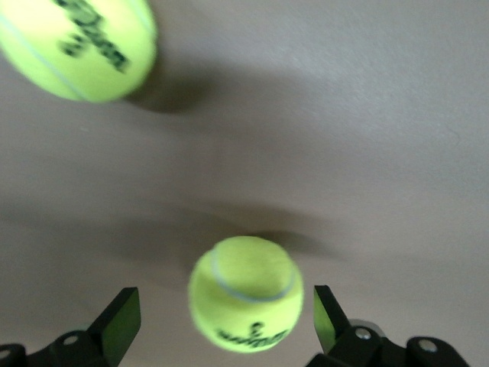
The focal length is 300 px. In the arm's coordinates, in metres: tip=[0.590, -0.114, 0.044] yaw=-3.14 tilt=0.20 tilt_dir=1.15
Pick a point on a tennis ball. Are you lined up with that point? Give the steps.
Tennis ball: at (246, 293)
Going straight down, the gripper lands at: (226, 292)
Gap right in the image ~ 0.011 m
Gap up in the image ~ 0.006 m
Image right, in the arm's axes = (cos(yaw), sin(yaw)) = (cos(-3.14), sin(-3.14)) = (-1.000, -0.002)
Image up, in the arm's axes = (-sin(yaw), cos(yaw)) = (0.002, -1.000)
Move = gap right * image right + gap up * image up = 0.011 * (-1.000, -0.002) + 0.006 * (0.002, -1.000) = (-0.011, -0.006) m
Goal = tip + move = (0.590, -0.114) + (-0.011, -0.006) = (0.579, -0.120) m
Length of the move = sqrt((-0.011)**2 + (-0.006)**2) = 0.013 m
Lined up (within 0.02 m)? 0.013 < 0.02, so yes
